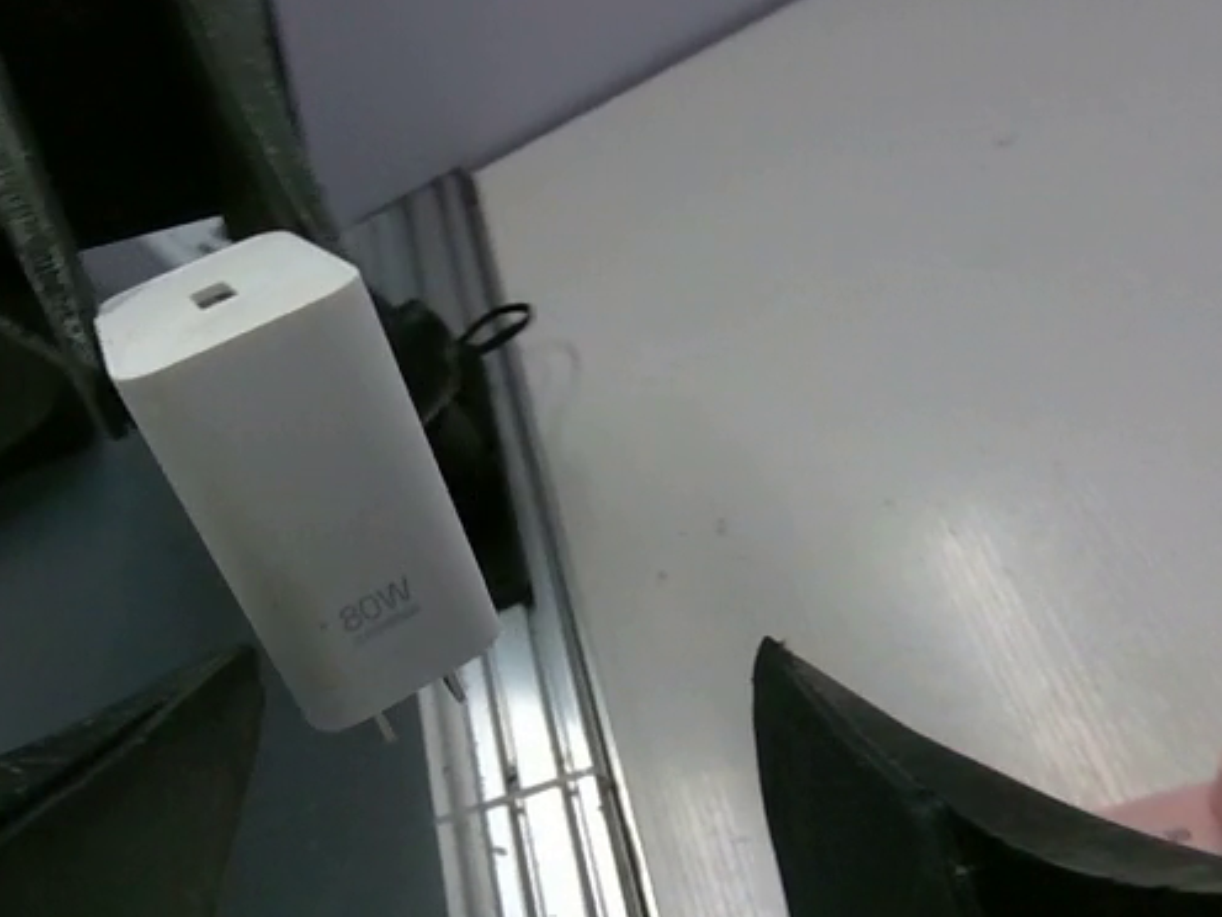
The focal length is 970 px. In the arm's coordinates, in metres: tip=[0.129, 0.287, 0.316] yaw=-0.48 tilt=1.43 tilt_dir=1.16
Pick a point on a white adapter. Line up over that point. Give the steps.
White adapter: at (252, 366)
Spot straight below the gripper: (502, 665)
Offset right in the image ≈ -0.005 m
Offset up in the image ≈ 0.016 m
Image right, in the arm's axes = (cos(yaw), sin(yaw)) = (cos(-0.48), sin(-0.48)) = (0.887, -0.462)
Image up, in the arm's axes = (-sin(yaw), cos(yaw)) = (0.462, 0.887)
Move = offset right × image right + offset up × image up = -0.005 × (0.887, -0.462) + 0.016 × (0.462, 0.887) = (0.003, 0.017) m
Goal = tip + move = (0.129, 0.287) + (0.003, 0.017) = (0.132, 0.304) m
Length of the move = √(0.003² + 0.017²) = 0.017 m
Lined up already (within 0.02 m)? 0.017 < 0.02, so yes
